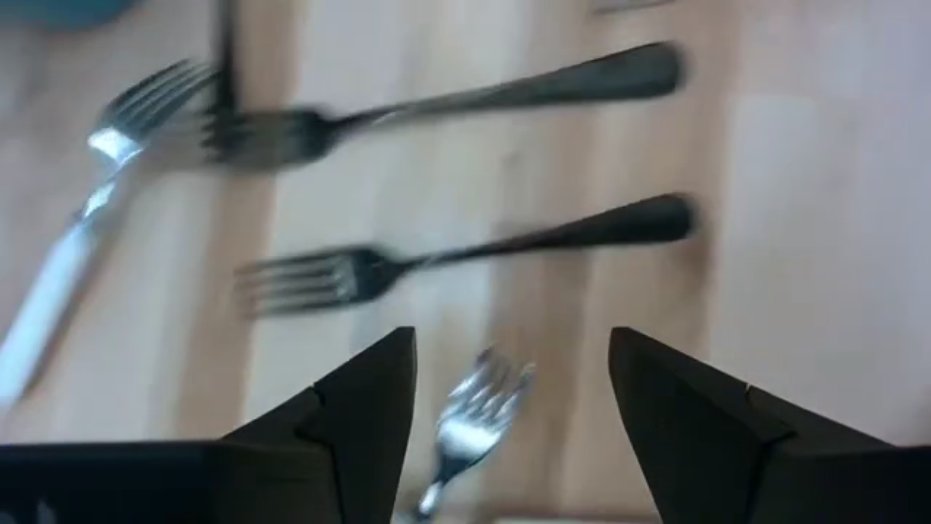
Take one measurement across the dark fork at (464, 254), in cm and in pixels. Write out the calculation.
Actual size ~ 17.8 cm
Opposite edges: (240, 294), (692, 215)
Apparent size = sqrt((692 - 240)**2 + (294 - 215)**2) = 459 px
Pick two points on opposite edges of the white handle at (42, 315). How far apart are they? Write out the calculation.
Actual size ~ 1.7 cm
Opposite edges: (22, 306), (59, 324)
Apparent size = sqrt((59 - 22)**2 + (324 - 306)**2) = 41 px
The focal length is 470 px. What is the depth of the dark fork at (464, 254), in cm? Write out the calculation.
Depth = focal length * actual size / apparent size = 470 * 17.8 / 459 = 18.2 cm
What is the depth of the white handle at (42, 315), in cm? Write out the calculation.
Depth = focal length * actual size / apparent size = 470 * 1.7 / 41 = 19.5 cm
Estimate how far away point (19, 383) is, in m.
0.20
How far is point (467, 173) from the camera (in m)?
0.18
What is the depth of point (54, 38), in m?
0.21
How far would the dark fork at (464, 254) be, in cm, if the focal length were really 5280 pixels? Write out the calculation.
Depth = focal length * actual size / apparent size = 5280 * 17.8 / 459 = 204.8 cm
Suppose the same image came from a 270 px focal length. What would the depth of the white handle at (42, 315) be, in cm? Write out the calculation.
Depth = focal length * actual size / apparent size = 270 * 1.7 / 41 = 11.2 cm
